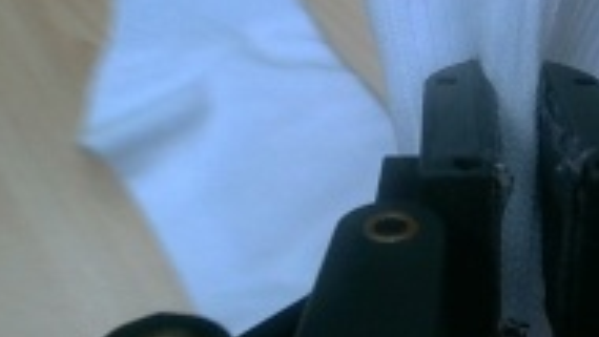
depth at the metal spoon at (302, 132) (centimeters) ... Can't see any metal spoon
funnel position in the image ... No funnel in view
pixel of the flat sock ... (212, 92)
